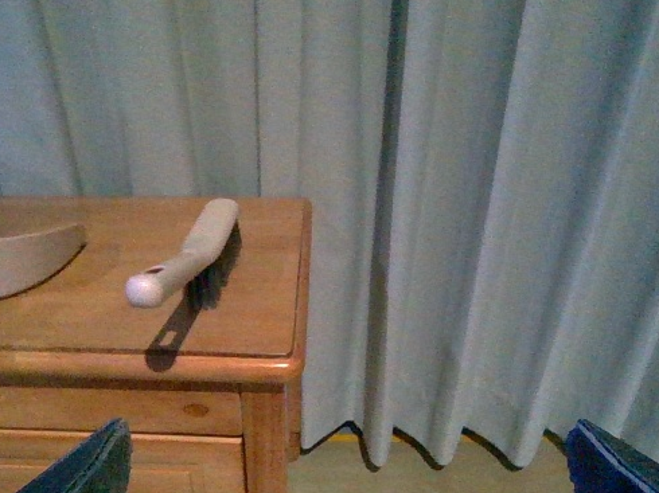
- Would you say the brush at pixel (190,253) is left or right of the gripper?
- That's left.
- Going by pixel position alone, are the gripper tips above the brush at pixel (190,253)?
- No.
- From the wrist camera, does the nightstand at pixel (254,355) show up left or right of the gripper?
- Should be left.
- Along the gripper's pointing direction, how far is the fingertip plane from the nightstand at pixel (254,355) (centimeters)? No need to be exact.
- About 30 cm along the axis.
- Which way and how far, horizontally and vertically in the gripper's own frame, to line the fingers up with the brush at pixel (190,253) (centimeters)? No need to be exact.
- You'd move 10 cm left and 10 cm down.
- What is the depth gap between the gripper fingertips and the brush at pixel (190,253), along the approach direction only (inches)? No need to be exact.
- 13 in or so.
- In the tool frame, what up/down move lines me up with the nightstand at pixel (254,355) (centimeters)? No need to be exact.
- Move 18 cm down.
